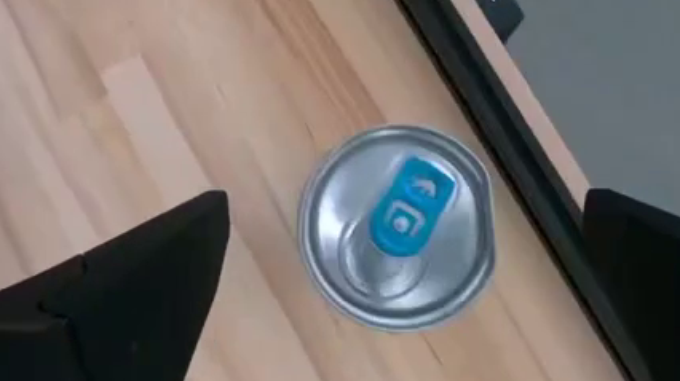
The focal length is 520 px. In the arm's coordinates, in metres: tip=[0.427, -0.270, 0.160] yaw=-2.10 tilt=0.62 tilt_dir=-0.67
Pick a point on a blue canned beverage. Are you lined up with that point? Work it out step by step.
Blue canned beverage: pixel (396, 235)
Going straight down, the gripper lands at: (394, 215)
Error right in the image ≈ 0.001 m
Error up in the image ≈ -0.005 m
Image right, in the arm's axes = (cos(yaw), sin(yaw)) = (cos(-2.10), sin(-2.10)) = (-0.505, -0.863)
Image up, in the arm's axes = (-sin(yaw), cos(yaw)) = (0.863, -0.505)
Move = error right × image right + error up × image up = 0.001 × (-0.505, -0.863) + (-0.005) × (0.863, -0.505) = (-0.005, 0.002) m
Target = tip + move = (0.427, -0.270) + (-0.005, 0.002) = (0.422, -0.268) m
Length of the move = √((-0.005)² + 0.002²) = 0.005 m
Lined up (within 0.02 m)? 0.005 < 0.02, so yes
